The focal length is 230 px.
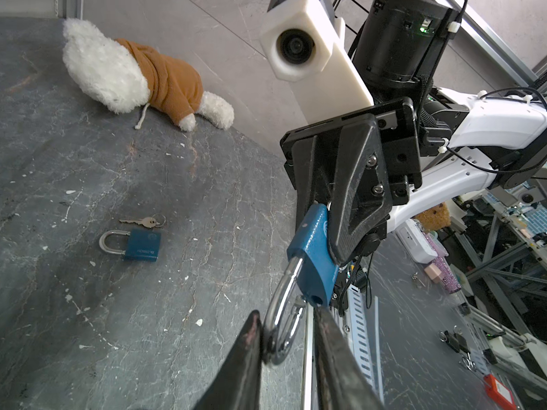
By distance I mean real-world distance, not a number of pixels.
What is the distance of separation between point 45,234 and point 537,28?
917mm

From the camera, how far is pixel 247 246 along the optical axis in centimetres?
39.7

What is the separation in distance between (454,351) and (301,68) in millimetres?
653

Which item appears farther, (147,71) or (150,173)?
(147,71)

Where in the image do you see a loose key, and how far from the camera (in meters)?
[145, 223], 0.333 meters

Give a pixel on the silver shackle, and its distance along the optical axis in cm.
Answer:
[277,317], 8.5 cm

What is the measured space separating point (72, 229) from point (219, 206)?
7.66 inches

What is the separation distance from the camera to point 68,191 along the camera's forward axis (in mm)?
311

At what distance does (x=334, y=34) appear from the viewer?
0.12 metres

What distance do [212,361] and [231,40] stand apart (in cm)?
62.8

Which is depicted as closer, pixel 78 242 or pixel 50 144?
pixel 78 242

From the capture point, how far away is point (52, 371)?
0.21 metres

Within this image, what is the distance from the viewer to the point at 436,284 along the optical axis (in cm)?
65.1

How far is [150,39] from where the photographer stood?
60.2 cm

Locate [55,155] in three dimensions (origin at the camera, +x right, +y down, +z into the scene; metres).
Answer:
(-0.294, -0.063, 0.332)

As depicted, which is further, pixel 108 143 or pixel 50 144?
pixel 108 143

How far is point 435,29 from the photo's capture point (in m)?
0.16

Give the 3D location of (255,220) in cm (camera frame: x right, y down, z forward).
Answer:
(-3.3, 2.7, 44.8)

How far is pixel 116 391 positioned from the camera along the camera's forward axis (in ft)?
0.73
